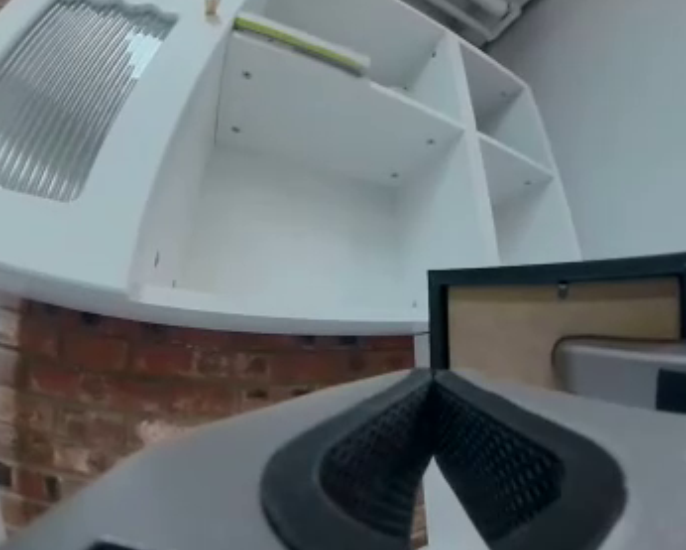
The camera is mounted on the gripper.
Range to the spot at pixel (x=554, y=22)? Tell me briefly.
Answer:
Estimated at 30.6in.
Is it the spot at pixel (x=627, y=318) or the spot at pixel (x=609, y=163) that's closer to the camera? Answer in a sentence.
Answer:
It's the spot at pixel (x=627, y=318).
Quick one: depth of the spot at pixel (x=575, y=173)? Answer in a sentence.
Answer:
It's 29.6in away.
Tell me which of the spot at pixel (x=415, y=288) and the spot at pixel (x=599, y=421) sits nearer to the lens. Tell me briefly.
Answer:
Going with the spot at pixel (x=599, y=421).
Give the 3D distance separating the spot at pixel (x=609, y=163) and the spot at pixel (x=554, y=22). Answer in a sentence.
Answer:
I get 30.0in.
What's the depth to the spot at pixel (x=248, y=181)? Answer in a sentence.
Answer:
The depth is 21.1in.
